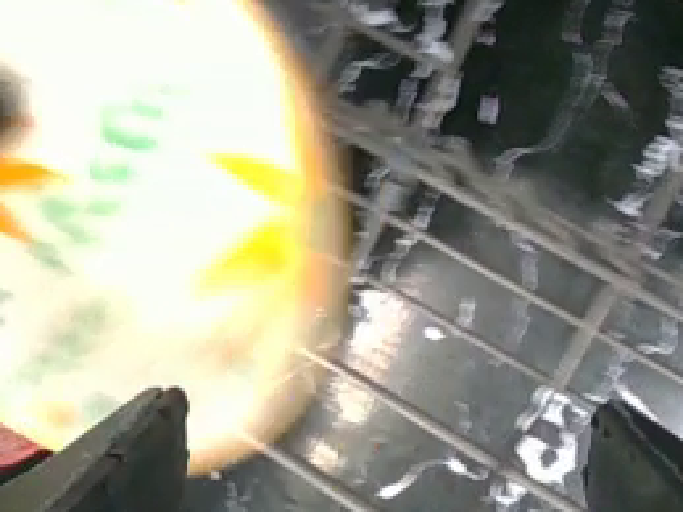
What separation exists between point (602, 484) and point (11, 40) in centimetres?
14.9

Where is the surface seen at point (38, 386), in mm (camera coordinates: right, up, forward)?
(-67, -29, 230)

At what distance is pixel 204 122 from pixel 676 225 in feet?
0.741

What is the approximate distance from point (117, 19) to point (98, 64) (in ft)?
0.041

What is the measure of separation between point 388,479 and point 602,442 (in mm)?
321

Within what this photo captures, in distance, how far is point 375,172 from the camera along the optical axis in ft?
1.418

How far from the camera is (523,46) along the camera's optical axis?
0.400 meters

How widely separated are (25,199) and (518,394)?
0.810ft

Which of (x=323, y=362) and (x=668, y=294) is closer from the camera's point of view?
(x=668, y=294)

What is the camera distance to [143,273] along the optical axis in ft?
0.768

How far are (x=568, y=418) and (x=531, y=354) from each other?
0.098 ft

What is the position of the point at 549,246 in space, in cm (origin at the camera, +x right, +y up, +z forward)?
(8.3, 0.3, 40.7)

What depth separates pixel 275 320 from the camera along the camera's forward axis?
8.90 inches

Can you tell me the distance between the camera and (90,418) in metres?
0.228

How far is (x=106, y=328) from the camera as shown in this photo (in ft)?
0.767

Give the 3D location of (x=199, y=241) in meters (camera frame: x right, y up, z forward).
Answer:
(-0.031, 0.003, 0.232)

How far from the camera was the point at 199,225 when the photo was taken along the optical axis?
23.1 cm

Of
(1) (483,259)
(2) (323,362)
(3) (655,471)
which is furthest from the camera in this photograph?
(2) (323,362)

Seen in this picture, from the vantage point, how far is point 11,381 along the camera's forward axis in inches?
9.03

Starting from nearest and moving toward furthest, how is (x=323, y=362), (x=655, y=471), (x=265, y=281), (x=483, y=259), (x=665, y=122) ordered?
(x=655, y=471), (x=265, y=281), (x=665, y=122), (x=483, y=259), (x=323, y=362)

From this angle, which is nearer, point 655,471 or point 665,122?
point 655,471

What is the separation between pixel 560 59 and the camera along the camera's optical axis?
15.54 inches
